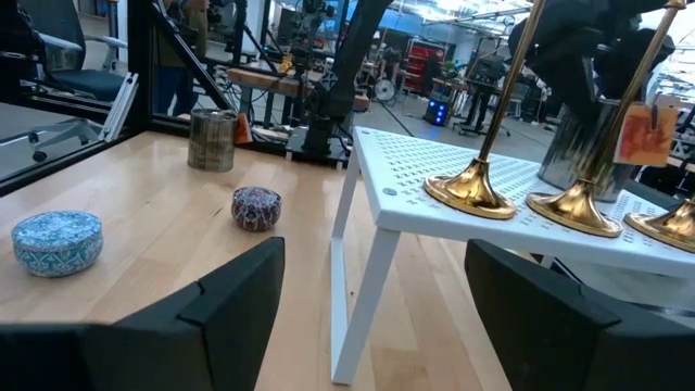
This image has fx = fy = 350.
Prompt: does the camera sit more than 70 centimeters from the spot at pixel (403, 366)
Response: no

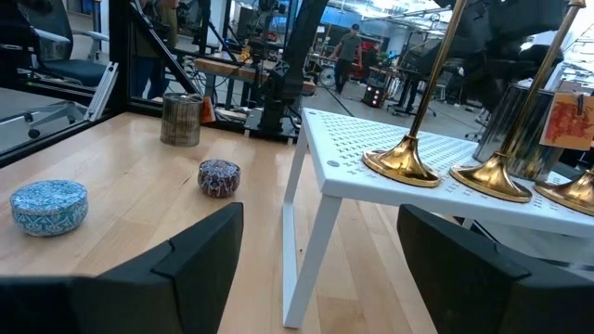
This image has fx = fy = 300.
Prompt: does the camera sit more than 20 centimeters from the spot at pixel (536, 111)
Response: yes

